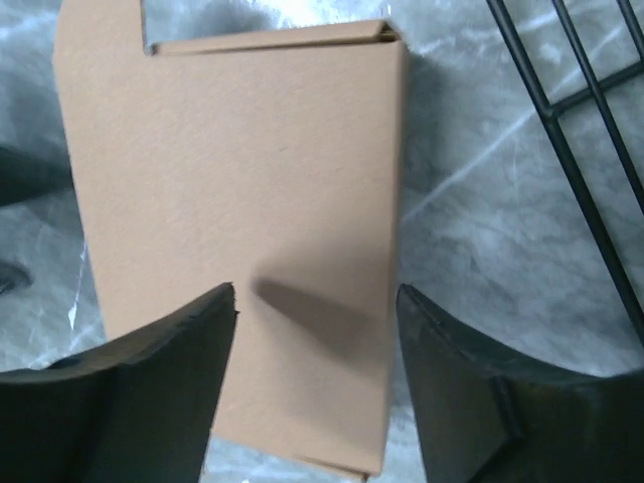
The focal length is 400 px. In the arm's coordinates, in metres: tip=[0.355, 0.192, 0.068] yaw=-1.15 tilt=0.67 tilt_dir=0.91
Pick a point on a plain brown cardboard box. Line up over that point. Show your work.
Plain brown cardboard box: pixel (237, 161)
Spot straight below the gripper: (316, 287)
Offset right in the picture: about -0.026 m
Offset up in the picture: about 0.047 m
Picture right, in the arm's axes = (cos(yaw), sin(yaw)) = (cos(-1.15), sin(-1.15)) = (0.408, -0.913)
Picture up, in the arm's axes = (-sin(yaw), cos(yaw)) = (0.913, 0.408)
Move = offset right * picture right + offset up * picture up = -0.026 * (0.408, -0.913) + 0.047 * (0.913, 0.408) = (0.032, 0.043) m
New position = tip + move = (0.355, 0.192) + (0.032, 0.043) = (0.387, 0.235) m
Distance to move = sqrt(0.032^2 + 0.043^2) = 0.054 m
Already lined up (within 0.02 m)? 0.054 >= 0.02, so no
